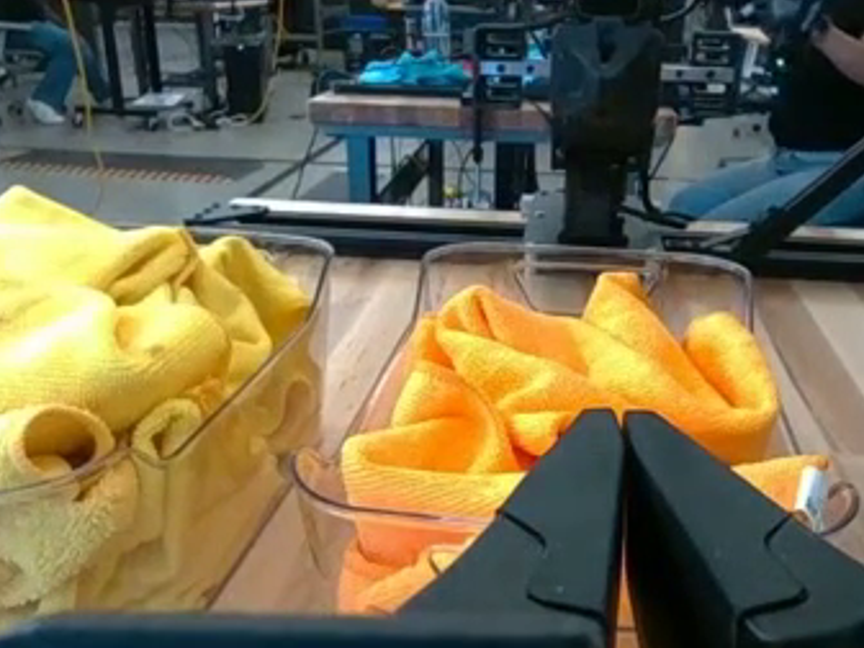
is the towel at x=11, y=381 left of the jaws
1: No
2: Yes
2
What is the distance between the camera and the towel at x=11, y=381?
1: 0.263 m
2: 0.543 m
1
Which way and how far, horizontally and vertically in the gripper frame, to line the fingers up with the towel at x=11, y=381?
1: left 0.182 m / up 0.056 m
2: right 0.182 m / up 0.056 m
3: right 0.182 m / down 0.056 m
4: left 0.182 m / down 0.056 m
4
